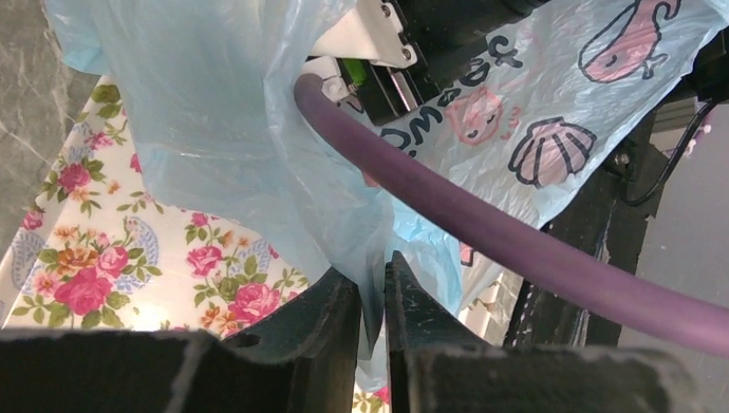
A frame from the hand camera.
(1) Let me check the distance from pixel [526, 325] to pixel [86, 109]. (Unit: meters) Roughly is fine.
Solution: 0.35 m
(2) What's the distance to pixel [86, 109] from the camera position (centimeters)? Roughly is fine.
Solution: 27 cm
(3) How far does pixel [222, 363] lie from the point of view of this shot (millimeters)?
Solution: 38 mm
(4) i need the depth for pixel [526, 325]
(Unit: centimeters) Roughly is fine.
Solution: 37 cm
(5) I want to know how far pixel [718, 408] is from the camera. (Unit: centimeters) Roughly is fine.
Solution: 46 cm
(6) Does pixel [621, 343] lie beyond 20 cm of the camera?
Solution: Yes
